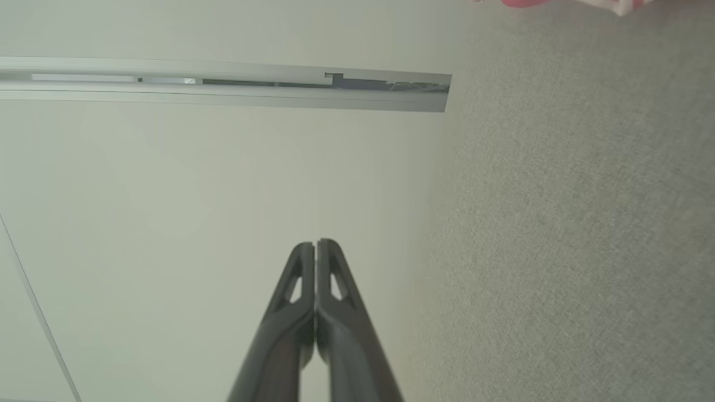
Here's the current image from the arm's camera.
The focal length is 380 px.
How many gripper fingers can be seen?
Two fingers
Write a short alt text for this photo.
A dark two-fingered gripper points toward a plain pale panel and a speckled grey surface.
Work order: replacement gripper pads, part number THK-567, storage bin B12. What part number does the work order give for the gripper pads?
THK-567
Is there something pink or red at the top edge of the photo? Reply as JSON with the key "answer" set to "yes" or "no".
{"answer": "yes"}
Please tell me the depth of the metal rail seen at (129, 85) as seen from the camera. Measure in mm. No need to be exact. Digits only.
698
